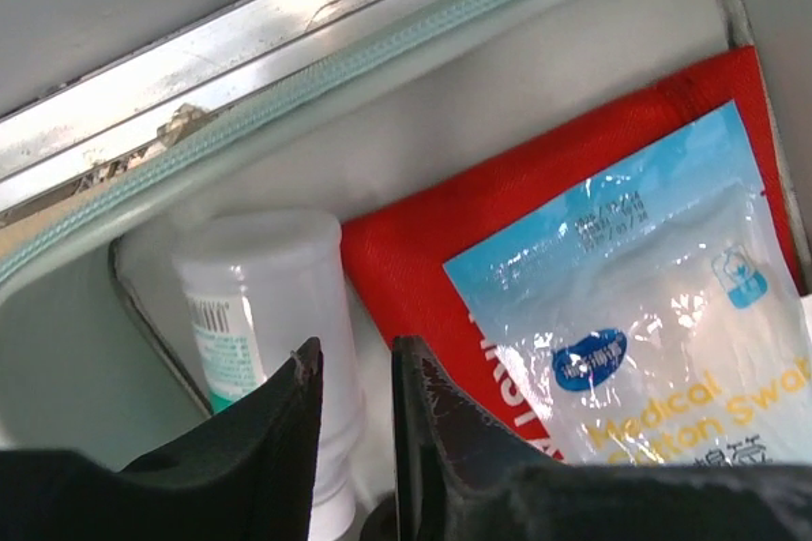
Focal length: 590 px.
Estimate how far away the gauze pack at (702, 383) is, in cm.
17.3
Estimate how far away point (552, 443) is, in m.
0.197
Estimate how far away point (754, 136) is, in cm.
17.2
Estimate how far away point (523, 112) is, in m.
0.178
